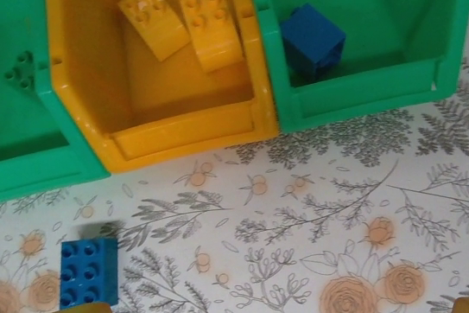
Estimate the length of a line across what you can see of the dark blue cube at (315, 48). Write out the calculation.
True span: about 5.1 cm
Edge pixels: (284, 21), (336, 66)
Span in the image = sqrt((336 - 284)^2 + (66 - 21)^2) = 69 px
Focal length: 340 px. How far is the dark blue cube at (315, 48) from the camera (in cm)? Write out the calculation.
Depth = focal length * true span / span in the image = 340 * 5.1 / 69 = 25.1 cm
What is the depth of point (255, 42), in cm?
18.9
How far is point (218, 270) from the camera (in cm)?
24.3
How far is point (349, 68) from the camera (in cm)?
26.1
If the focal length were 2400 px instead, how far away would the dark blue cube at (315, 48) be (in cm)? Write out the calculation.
Depth = focal length * true span / span in the image = 2400 * 5.1 / 69 = 177.4 cm
